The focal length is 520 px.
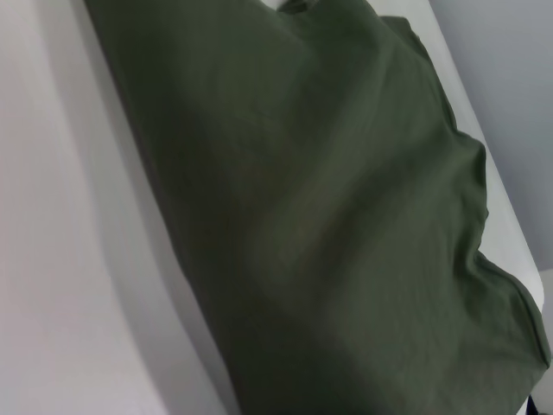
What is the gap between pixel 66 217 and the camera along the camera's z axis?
15.7cm

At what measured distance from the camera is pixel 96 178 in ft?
0.555

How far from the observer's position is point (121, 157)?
0.180 metres

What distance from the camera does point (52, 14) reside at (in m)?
0.175

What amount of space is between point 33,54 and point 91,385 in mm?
101

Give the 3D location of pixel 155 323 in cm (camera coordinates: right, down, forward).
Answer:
(-3.7, 3.6, 17.0)

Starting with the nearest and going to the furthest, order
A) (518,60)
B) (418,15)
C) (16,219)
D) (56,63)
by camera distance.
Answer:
(16,219), (56,63), (418,15), (518,60)

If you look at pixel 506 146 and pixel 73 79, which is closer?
pixel 73 79

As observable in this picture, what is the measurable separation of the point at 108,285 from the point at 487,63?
667 mm

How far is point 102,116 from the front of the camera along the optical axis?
0.179 metres

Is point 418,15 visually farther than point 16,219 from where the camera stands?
Yes

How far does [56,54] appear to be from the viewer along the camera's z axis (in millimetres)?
171

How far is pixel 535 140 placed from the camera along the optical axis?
0.691 metres

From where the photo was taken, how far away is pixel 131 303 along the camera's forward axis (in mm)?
165

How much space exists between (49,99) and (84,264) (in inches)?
2.06

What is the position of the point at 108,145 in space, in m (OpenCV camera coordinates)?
(-0.054, -0.022, 0.177)

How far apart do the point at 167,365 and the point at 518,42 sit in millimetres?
664

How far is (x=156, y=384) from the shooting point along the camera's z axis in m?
0.164

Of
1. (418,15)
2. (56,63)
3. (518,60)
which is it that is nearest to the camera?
(56,63)

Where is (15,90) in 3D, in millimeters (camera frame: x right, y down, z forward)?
(-75, -36, 156)

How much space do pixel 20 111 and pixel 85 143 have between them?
0.071 ft

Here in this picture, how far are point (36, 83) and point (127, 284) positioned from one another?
0.067m
